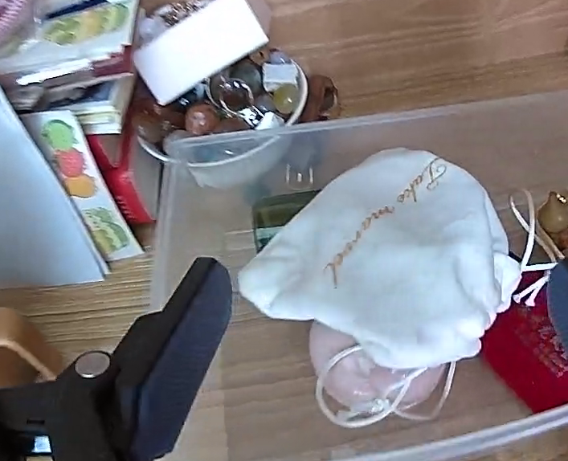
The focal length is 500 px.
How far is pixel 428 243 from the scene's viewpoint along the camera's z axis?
0.168 meters

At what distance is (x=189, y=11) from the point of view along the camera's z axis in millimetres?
250

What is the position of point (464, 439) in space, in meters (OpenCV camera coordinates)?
(0.053, 0.069, 0.140)

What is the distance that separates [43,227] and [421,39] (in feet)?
0.937

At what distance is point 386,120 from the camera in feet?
0.753

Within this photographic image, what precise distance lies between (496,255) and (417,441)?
0.096 meters

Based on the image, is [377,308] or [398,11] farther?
[398,11]

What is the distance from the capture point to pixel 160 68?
0.252 m

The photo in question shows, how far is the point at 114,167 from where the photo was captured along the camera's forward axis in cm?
25.7

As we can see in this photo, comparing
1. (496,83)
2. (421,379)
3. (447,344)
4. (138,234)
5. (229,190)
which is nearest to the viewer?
(447,344)

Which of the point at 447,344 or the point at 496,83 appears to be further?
the point at 496,83

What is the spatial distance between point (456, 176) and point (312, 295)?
7.7cm

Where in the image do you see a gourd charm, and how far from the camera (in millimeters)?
[557,214], 225 millimeters

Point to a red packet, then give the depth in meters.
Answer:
[533, 351], 0.207 meters

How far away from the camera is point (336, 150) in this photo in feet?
0.809

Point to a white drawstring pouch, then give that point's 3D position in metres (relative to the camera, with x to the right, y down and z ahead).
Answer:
(384, 259), at (0.035, 0.010, 0.172)

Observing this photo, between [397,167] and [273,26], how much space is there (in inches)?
6.47

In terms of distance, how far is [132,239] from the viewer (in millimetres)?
285

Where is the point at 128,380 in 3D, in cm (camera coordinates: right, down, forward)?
(-2.8, 2.7, 8.1)

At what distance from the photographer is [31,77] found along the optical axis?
0.647ft
